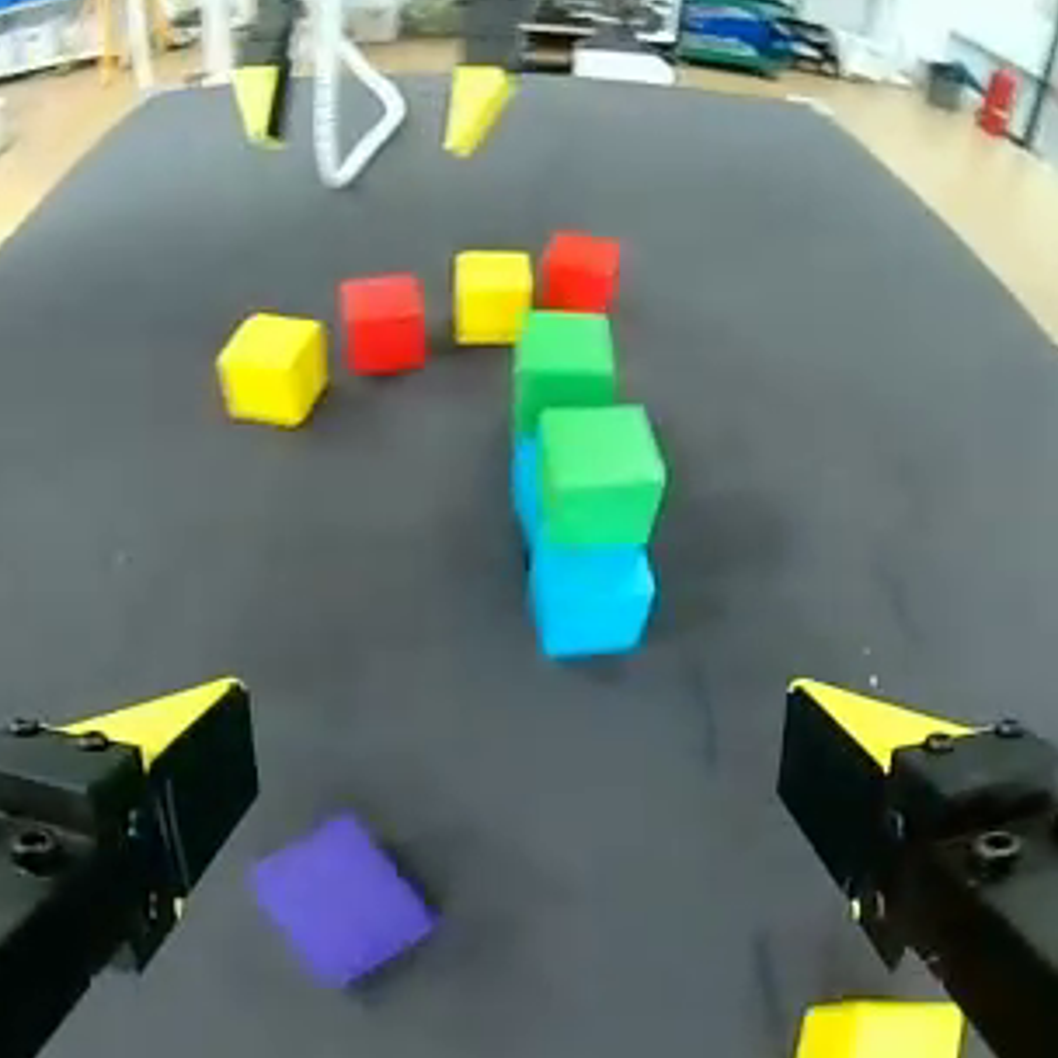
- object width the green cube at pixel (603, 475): 0.033 meters
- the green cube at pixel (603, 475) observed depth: 0.192 meters
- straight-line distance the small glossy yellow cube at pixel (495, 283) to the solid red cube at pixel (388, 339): 0.053 meters
